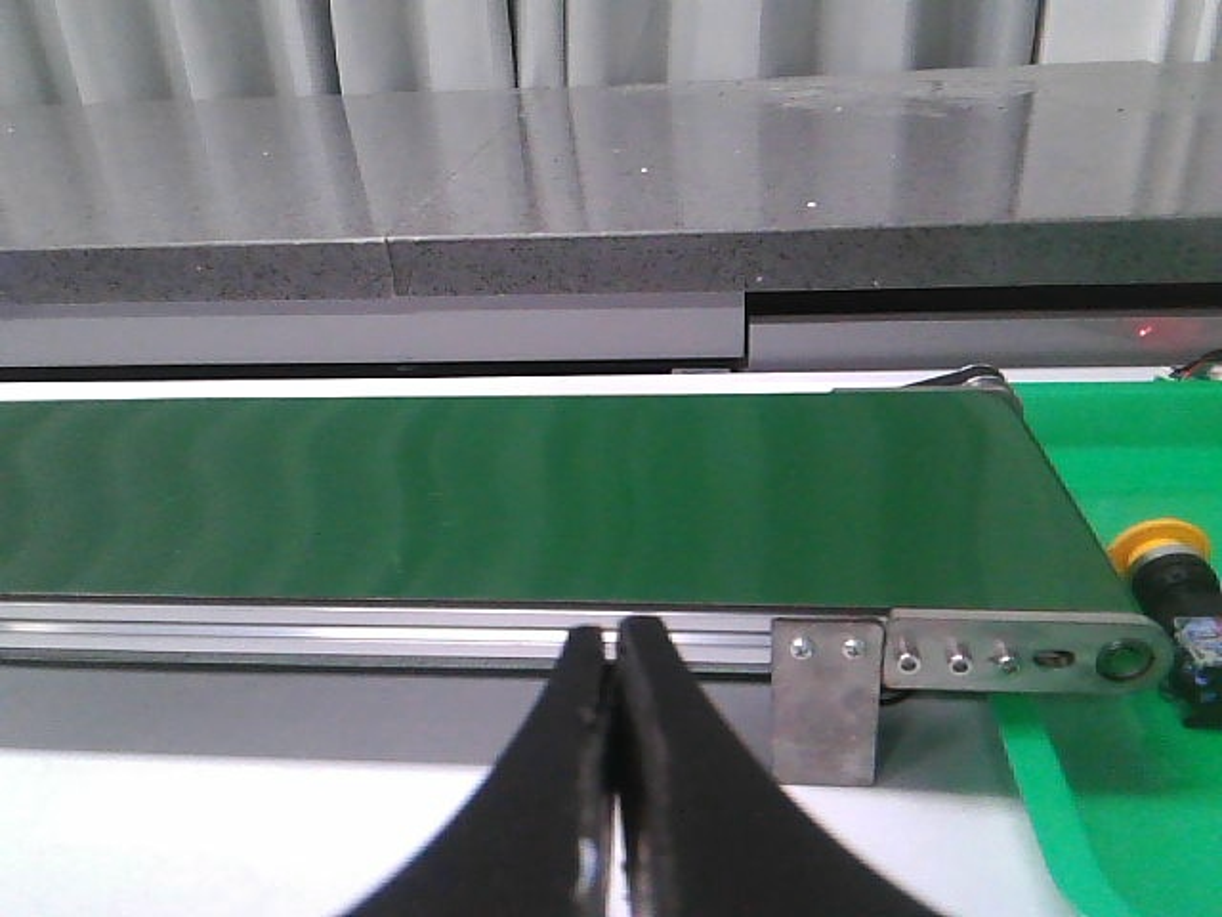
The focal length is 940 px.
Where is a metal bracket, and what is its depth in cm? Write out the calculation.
Position in the image: (823, 700)
Edge pixels: (772, 701), (879, 703)
Apparent span = √((879 - 772)² + (703 - 701)²) = 107 px
True span ≈ 3.3 cm
Depth = focal length × true span / apparent span = 940 × 3.3 / 107 = 29.0 cm
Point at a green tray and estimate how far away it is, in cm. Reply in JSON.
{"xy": [1125, 767], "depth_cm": 31.1}
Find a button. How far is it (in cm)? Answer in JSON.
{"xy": [1169, 558], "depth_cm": 35.5}
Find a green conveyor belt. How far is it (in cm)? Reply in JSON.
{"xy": [514, 495], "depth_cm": 35.5}
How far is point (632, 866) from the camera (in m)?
0.091
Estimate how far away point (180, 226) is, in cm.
63.5
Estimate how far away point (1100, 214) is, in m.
0.532
